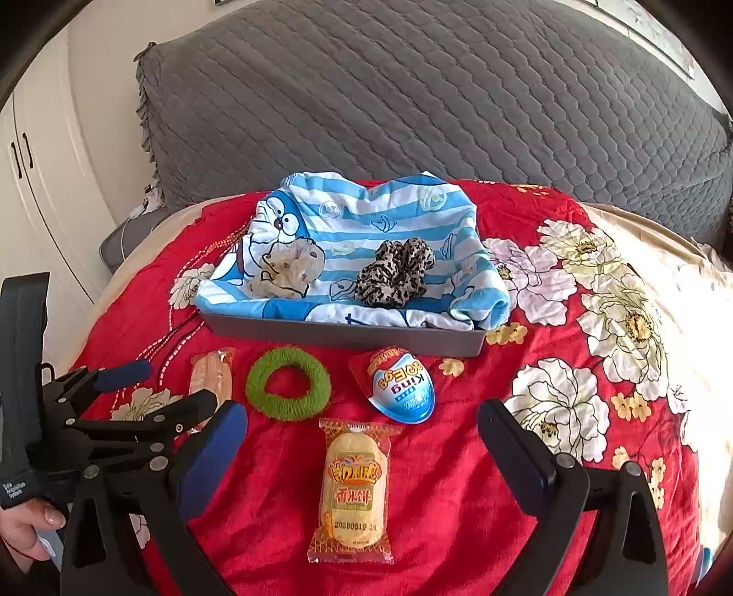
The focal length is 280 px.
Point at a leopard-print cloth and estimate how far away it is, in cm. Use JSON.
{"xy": [388, 282], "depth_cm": 28.7}
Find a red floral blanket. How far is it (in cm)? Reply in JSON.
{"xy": [578, 359], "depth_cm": 20.4}
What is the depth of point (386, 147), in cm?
53.7
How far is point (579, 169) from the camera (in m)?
0.457
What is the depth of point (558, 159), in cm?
46.3
